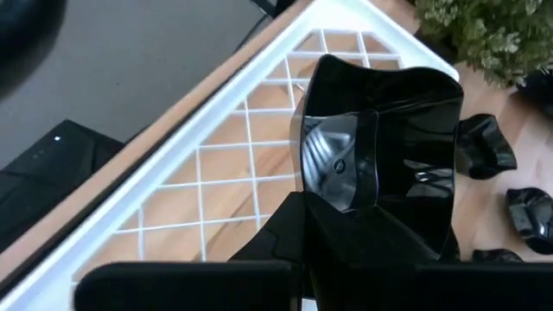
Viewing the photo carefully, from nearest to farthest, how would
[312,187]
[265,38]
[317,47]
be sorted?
[312,187], [317,47], [265,38]

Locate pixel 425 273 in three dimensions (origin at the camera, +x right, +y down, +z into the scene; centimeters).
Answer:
(1.9, 1.5, 3.5)

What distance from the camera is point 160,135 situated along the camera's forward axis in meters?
0.322

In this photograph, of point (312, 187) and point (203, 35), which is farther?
point (203, 35)

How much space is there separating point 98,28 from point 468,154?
4.854ft

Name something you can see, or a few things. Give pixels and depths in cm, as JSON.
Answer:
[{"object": "wavy-edged square plate", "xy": [384, 150], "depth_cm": 14.4}]

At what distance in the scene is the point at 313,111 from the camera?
13.4 centimetres

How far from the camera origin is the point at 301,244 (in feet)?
0.218

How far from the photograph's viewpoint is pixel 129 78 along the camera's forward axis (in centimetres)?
119.7

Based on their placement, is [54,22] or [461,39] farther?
[54,22]

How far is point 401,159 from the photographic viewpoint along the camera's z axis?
0.142 metres

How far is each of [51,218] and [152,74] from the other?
1082 millimetres

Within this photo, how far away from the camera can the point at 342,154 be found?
0.139m

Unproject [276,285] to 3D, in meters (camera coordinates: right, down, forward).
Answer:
(0.000, 0.016, 0.035)

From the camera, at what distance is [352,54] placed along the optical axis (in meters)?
0.231

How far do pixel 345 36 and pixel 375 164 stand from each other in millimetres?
151

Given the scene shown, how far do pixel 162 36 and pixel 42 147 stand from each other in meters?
0.867

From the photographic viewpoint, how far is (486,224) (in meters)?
0.387
